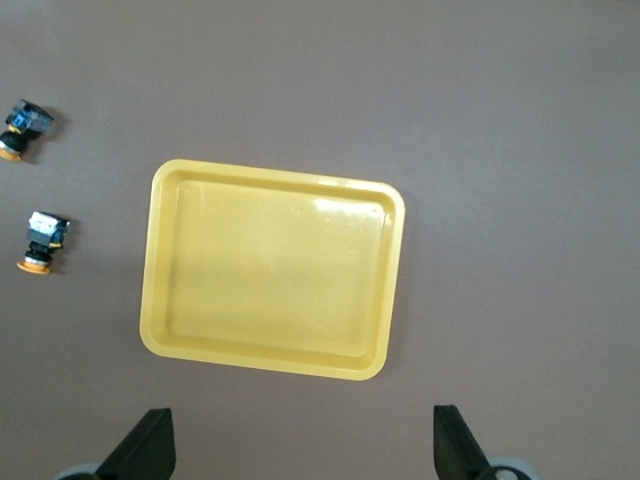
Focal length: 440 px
So how far away from us is point 526,424 in this picture? Round it.
60 centimeters

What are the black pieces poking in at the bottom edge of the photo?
They appear to be the fingers of the gripper.

How much distance separates the camera from the yellow tray at 271,269? Round it.
61 centimeters

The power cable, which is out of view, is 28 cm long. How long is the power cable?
28 cm

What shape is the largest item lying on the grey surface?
Rectangle with rounded corners

Estimate the camera's range to point 529,378. Round it.
60 centimeters

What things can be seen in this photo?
A yellow tray, two small dark objects with orange ends, and two black gripper fingers are in view on a grey surface.

